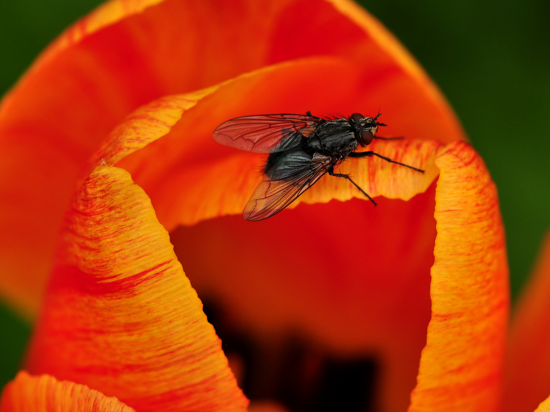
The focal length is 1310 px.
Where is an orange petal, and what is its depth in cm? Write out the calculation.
Pixel: (233, 174)
Opposite edges: (93, 160), (437, 144)
Span in pixels = sqrt((437 - 93)^2 + (160 - 144)^2) = 344 px
Real span ≈ 2.2 cm
Distance = focal length * real span / span in pixels = 1310 * 2.2 / 344 = 8.4 cm
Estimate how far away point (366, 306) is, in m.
0.092
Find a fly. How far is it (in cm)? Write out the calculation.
Pixel: (297, 153)
Opposite edges: (218, 142), (389, 138)
Span in pixels = sqrt((389 - 218)^2 + (142 - 138)^2) = 171 px
Real span ≈ 1.2 cm
Distance = focal length * real span / span in pixels = 1310 * 1.2 / 171 = 9.2 cm
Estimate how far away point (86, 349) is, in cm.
7.9
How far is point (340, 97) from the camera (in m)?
0.092
